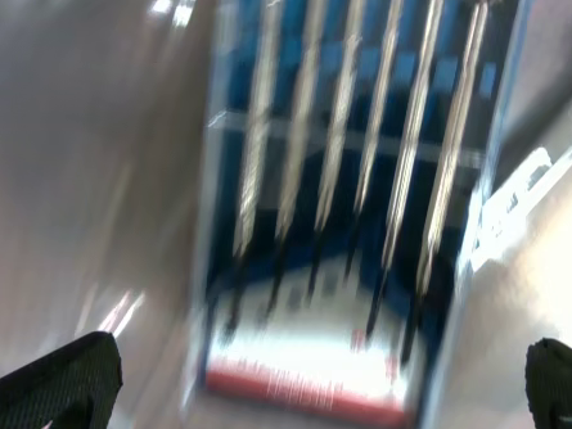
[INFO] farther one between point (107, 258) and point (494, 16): Point (107, 258)
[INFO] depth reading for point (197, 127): 0.133 m
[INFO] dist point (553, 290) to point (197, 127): 0.123 m
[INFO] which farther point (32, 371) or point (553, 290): Point (553, 290)
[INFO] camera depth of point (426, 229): 0.104 m
